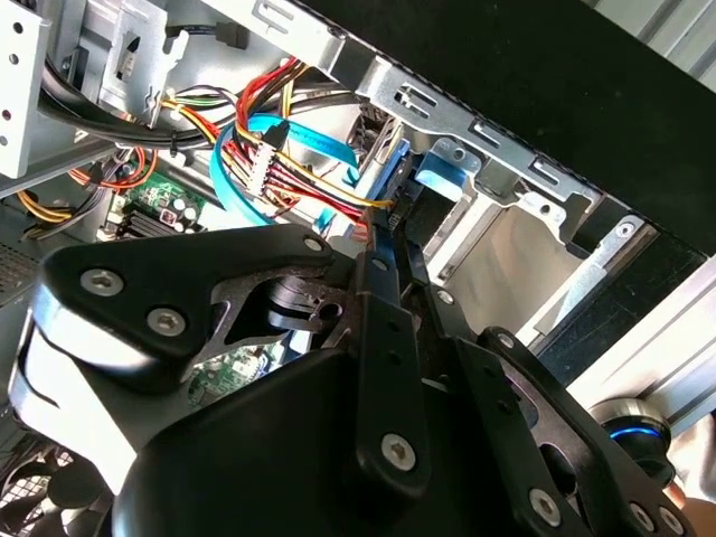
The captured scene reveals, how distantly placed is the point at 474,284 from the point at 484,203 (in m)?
0.138

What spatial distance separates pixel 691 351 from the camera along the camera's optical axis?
0.352 meters

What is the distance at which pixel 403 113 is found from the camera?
0.131m

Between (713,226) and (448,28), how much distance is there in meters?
0.098

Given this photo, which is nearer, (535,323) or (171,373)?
(171,373)

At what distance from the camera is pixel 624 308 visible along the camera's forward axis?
14.7cm

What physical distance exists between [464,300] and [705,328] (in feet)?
0.689

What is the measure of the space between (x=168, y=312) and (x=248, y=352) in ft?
1.038

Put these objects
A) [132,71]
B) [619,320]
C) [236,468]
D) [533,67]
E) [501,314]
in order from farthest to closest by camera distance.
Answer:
[132,71] → [501,314] → [619,320] → [533,67] → [236,468]

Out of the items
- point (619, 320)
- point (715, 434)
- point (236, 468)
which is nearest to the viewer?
point (236, 468)

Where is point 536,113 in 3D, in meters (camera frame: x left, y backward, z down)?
(-0.050, -0.122, -0.042)

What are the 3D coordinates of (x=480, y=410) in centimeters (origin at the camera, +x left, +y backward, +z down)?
(-2.3, -8.2, 2.7)

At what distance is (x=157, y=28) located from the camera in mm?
227

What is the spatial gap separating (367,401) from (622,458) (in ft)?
0.198

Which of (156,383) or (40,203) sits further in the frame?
(40,203)

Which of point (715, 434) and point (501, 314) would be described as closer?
point (501, 314)

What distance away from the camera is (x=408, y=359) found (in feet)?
0.283

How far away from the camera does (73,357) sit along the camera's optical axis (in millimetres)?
70

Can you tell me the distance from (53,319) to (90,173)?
250 mm

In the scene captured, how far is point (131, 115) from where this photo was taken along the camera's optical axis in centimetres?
25.4

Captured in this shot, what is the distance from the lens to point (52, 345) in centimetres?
7.1

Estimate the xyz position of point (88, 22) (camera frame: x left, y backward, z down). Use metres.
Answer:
(0.167, -0.273, -0.152)

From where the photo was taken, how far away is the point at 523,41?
11.5 cm
